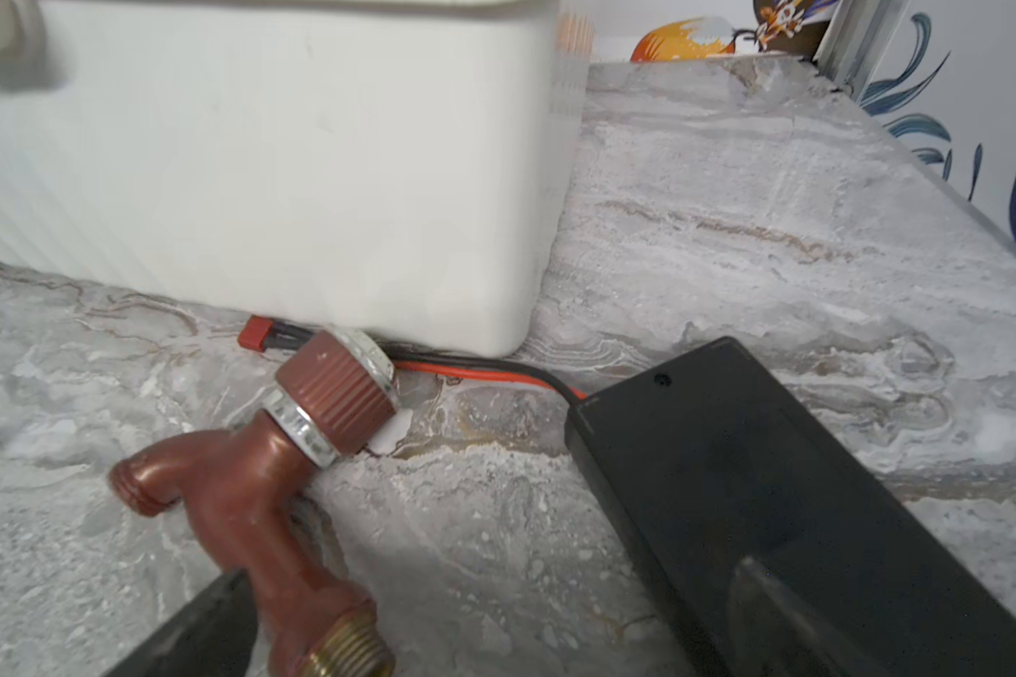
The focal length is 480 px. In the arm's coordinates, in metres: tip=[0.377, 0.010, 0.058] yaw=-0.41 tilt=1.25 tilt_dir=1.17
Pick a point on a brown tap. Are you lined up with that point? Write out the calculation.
Brown tap: at (233, 474)
Spot straight below the gripper: (503, 661)
Error right in the image ≈ -0.080 m
Error up in the image ≈ 0.038 m
Image right, in the arm's axes = (cos(yaw), sin(yaw)) = (cos(-0.41), sin(-0.41)) = (0.917, -0.399)
Image up, in the arm's axes = (-sin(yaw), cos(yaw)) = (0.399, 0.917)
Move = error right * image right + error up * image up = -0.080 * (0.917, -0.399) + 0.038 * (0.399, 0.917) = (-0.058, 0.067) m
New position = tip + move = (0.377, 0.010) + (-0.058, 0.067) = (0.319, 0.077) m
Length of the move = sqrt((-0.058)^2 + 0.067^2) = 0.089 m
Lined up (within 0.02 m)? 0.089 >= 0.02, so no
